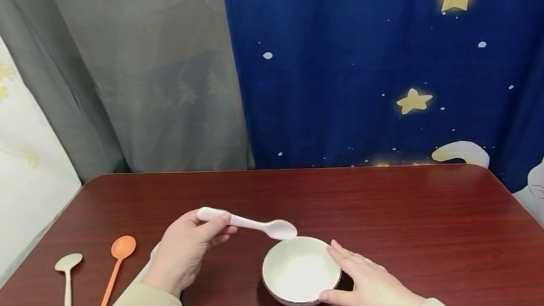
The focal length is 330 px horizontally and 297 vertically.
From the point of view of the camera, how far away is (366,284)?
45.7cm

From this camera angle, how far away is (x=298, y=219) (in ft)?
2.221

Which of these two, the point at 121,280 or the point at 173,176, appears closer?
the point at 121,280

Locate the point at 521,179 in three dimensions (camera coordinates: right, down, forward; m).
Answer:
(0.574, 0.070, 0.700)

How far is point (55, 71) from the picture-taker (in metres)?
0.715

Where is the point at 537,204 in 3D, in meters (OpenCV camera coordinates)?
(0.563, 0.122, 0.646)

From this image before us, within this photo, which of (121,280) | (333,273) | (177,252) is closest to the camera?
(177,252)

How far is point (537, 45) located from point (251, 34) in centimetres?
57.6

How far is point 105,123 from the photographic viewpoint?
82.9 cm

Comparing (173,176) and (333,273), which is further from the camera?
(173,176)

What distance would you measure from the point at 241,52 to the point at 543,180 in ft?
2.229

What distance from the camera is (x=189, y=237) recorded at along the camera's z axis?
451mm

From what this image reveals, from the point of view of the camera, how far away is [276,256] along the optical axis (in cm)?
53.8

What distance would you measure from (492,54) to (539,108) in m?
0.160

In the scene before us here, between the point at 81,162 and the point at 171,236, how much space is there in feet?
1.586

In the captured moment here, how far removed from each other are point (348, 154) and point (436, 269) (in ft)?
1.124

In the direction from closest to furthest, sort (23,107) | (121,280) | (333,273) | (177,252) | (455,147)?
(177,252), (333,273), (121,280), (23,107), (455,147)

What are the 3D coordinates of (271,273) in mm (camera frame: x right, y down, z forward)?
(2, 201, 515)

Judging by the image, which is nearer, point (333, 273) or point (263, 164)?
point (333, 273)

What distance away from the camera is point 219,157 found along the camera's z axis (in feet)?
2.714

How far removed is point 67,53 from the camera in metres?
0.722

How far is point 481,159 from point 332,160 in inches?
15.12

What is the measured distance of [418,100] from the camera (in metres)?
0.684
